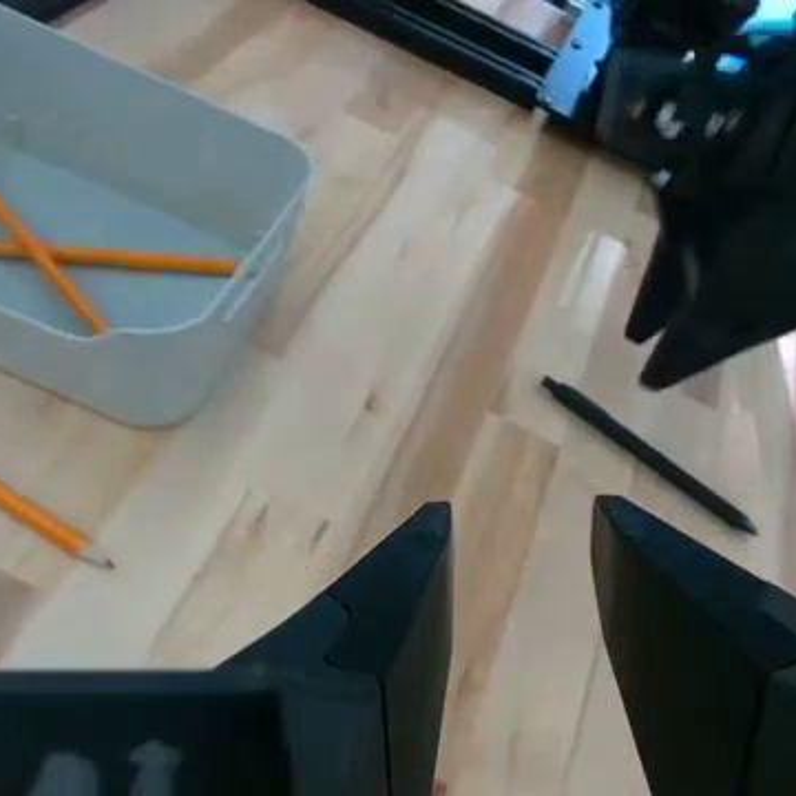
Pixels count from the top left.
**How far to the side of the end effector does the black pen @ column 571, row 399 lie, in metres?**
right 0.055 metres

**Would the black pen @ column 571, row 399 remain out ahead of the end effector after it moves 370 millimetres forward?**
no

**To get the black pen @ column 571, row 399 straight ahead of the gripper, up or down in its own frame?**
down

